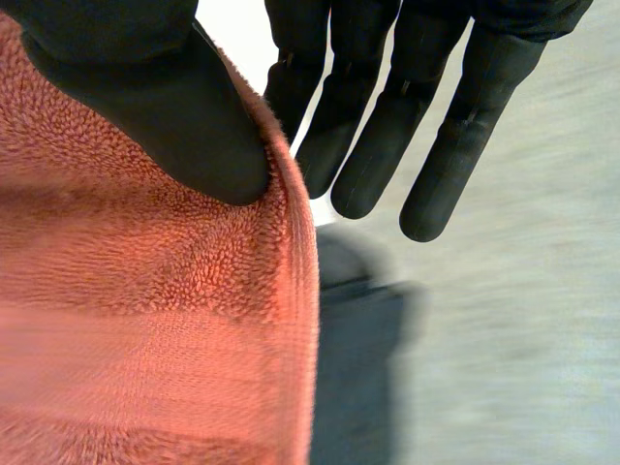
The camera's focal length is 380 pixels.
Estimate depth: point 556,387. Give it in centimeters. 58.9
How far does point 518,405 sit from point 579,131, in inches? 17.2
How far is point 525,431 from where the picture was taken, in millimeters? 628
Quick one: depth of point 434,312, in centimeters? 63.8
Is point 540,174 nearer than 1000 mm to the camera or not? yes
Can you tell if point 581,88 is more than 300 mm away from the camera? yes
